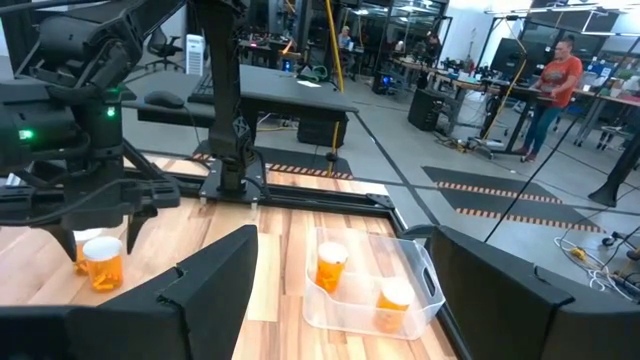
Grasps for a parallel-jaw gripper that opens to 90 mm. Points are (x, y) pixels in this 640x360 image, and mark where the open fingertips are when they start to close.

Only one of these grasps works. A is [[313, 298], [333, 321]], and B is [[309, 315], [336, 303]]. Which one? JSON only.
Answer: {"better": "B", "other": "finger_hits_object"}

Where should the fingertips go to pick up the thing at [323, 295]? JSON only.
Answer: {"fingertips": [[370, 303], [413, 306]]}

